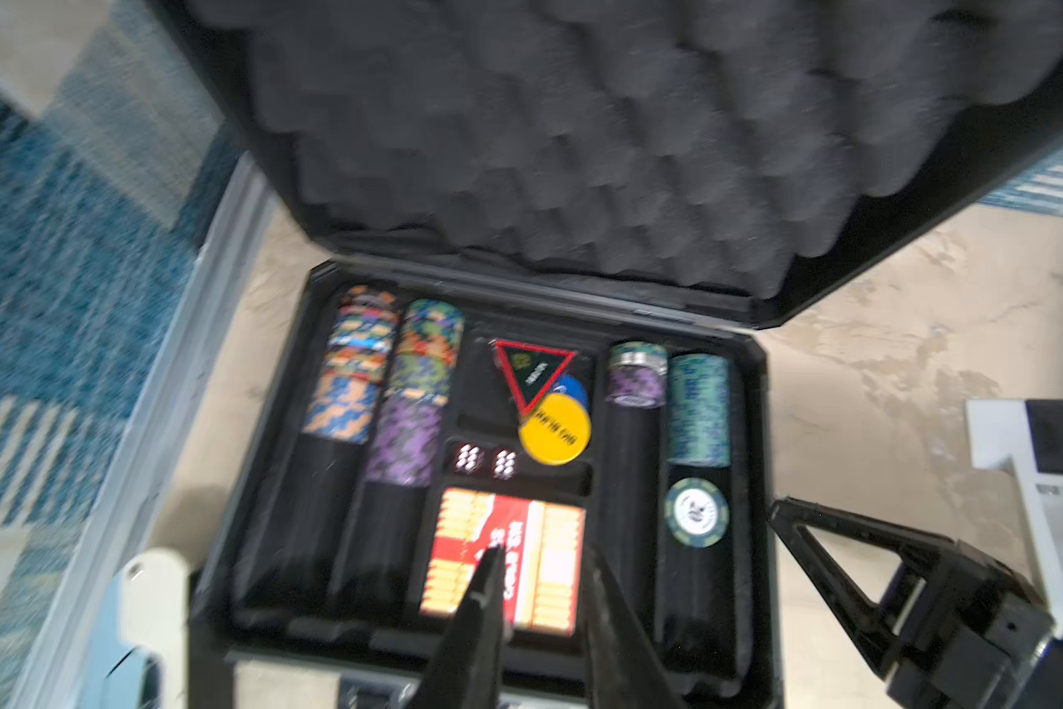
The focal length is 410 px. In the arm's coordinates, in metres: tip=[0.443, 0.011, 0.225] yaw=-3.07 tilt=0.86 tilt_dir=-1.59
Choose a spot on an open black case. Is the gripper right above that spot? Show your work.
Open black case: pixel (760, 448)
Going straight down, the gripper lands at: (519, 528)
Gap right in the image ≈ 0.156 m
Gap up in the image ≈ 0.044 m
Image right, in the arm's axes = (cos(yaw), sin(yaw)) = (cos(-3.07), sin(-3.07)) = (-0.997, -0.072)
Image up, in the arm's axes = (-sin(yaw), cos(yaw)) = (0.072, -0.997)
Move = gap right × image right + gap up × image up = 0.156 × (-0.997, -0.072) + 0.044 × (0.072, -0.997) = (-0.152, -0.055) m
Target = tip + move = (0.443, 0.011) + (-0.152, -0.055) = (0.291, -0.044) m
Distance to move = √((-0.152)² + (-0.055)²) = 0.162 m
Lined up (within 0.02 m)? 0.162 ≥ 0.02, so no
